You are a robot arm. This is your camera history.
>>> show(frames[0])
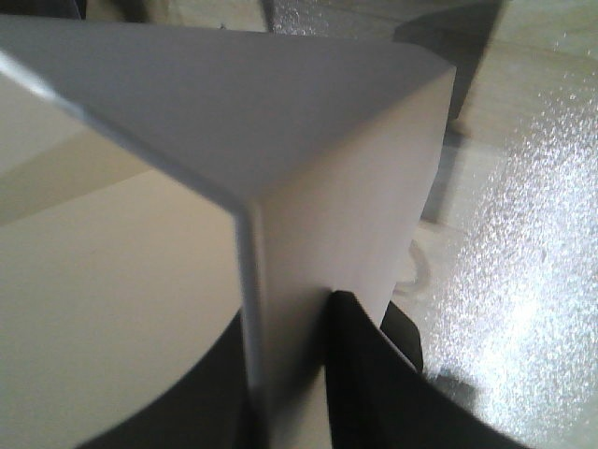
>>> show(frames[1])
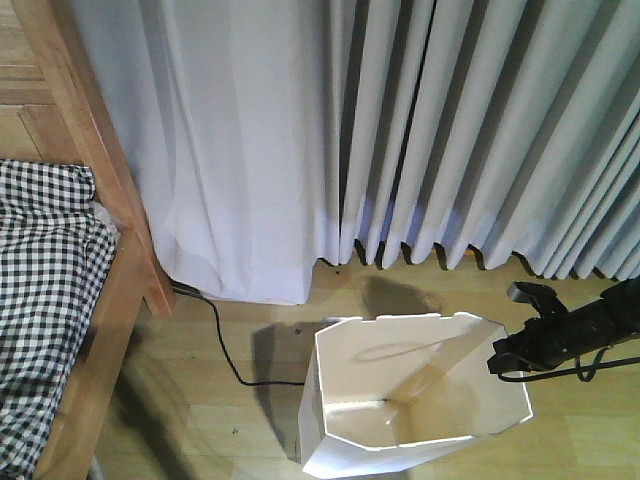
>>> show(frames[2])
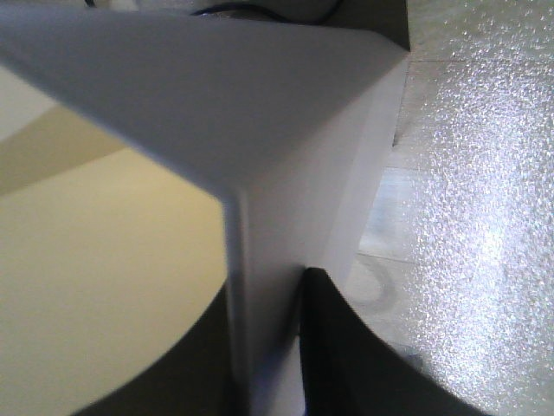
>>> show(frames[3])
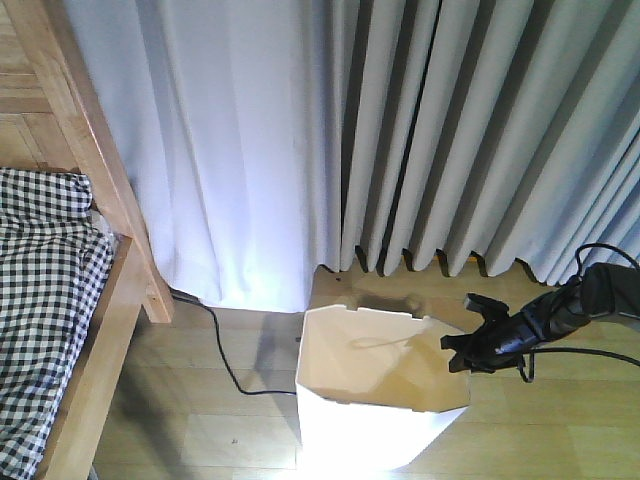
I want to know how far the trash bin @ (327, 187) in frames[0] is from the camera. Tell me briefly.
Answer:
About 94mm from the camera.
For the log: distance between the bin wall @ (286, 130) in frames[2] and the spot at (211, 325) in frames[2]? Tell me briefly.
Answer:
It's about 42mm.
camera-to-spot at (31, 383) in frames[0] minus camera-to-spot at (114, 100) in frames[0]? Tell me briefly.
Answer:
The spot at (31, 383) in frames[0] is farther by 142mm.
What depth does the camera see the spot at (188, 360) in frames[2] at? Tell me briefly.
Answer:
It's roughly 74mm from the lens.
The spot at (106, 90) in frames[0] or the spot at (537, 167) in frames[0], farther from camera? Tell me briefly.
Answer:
The spot at (537, 167) in frames[0] sits farther back.
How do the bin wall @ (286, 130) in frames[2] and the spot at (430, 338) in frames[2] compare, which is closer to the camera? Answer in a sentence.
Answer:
The bin wall @ (286, 130) in frames[2] is closer to the camera.
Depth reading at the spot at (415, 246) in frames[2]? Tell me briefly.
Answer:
Somewhere near 585mm.
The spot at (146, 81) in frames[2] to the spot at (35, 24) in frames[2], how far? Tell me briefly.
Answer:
About 29mm, straight-line.
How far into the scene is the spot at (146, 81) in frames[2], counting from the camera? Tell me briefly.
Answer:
That's 77mm.
